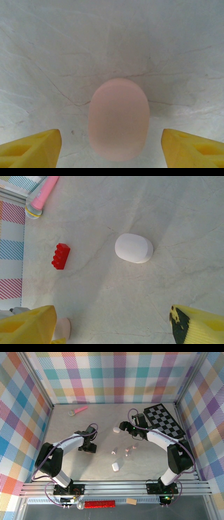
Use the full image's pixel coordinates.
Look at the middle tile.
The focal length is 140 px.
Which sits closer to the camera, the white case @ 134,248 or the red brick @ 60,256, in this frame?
The nearer one is the white case.
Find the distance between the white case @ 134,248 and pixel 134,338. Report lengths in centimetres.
Roughly 14.3 centimetres in a straight line.
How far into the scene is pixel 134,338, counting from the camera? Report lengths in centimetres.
Its depth is about 21.7 centimetres.
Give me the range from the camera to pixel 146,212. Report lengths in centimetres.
Its depth is about 21.7 centimetres.
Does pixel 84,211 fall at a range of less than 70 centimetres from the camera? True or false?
true
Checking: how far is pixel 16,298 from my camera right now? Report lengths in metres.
Somewhere near 0.624 metres.
